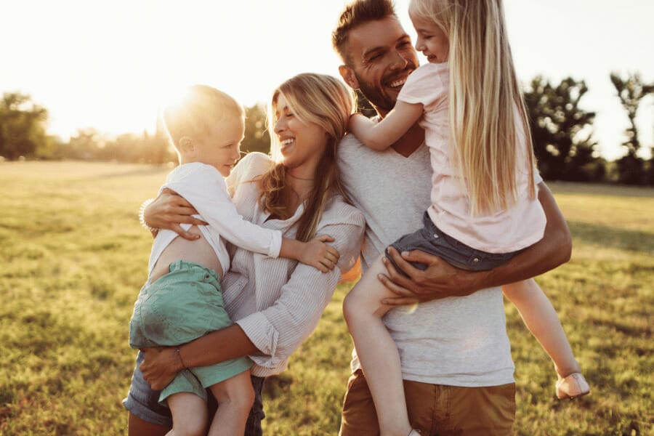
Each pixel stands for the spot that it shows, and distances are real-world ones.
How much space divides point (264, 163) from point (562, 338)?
1.65 metres

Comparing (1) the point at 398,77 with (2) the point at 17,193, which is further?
(2) the point at 17,193

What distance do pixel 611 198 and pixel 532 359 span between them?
2869 centimetres

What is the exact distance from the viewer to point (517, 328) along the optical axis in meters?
5.68

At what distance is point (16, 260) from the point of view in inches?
328

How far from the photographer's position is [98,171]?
41031mm

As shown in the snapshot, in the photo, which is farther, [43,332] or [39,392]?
[43,332]

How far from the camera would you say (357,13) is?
2.45 metres

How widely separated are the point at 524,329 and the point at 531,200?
4.24 metres

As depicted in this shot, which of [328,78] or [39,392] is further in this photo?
[39,392]

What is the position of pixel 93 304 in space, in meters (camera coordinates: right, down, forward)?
(-2.91, 1.07, 6.23)

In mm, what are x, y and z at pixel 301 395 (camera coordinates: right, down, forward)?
(-205, 1455, 4094)

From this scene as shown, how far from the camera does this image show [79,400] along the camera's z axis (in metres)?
3.89

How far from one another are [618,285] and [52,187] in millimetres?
23814

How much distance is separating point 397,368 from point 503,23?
1.35 meters

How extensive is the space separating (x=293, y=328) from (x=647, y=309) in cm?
625

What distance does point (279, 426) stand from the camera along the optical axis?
11.9 feet

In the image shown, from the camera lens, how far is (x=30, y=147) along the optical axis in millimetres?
66125

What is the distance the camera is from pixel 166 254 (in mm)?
2119

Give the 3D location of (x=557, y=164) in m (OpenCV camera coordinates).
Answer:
(21.84, -5.06, 47.31)

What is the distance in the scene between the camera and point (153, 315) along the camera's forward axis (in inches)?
73.9

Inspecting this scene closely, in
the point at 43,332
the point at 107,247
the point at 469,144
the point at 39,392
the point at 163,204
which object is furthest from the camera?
the point at 107,247

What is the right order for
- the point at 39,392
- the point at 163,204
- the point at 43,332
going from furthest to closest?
the point at 43,332 → the point at 39,392 → the point at 163,204
